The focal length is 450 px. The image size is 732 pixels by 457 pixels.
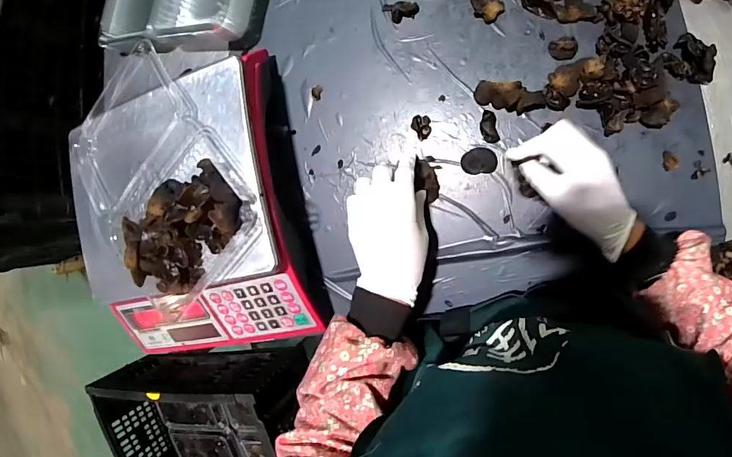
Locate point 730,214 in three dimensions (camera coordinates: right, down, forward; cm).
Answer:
(42.7, -0.5, 41.0)

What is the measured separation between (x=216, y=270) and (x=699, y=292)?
1.500 ft

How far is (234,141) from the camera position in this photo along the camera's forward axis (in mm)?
434

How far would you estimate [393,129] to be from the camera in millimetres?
499

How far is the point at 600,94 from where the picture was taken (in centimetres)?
42.3

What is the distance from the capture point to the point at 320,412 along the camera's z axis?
39.7 centimetres

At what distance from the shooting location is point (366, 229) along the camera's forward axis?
1.477ft

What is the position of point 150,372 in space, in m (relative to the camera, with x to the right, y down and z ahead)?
(-0.441, 0.283, 0.787)

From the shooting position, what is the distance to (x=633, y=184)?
0.438 m

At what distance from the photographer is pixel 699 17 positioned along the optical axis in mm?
393

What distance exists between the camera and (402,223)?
1.410 feet

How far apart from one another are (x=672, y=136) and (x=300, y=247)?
17.49 inches

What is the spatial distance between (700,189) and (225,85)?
54.3 cm

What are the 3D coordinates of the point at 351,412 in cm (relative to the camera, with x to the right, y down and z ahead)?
(-2.2, 16.8, 39.3)

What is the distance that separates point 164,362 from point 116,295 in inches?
16.39

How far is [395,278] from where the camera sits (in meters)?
0.430

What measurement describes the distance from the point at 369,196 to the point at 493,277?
169 mm
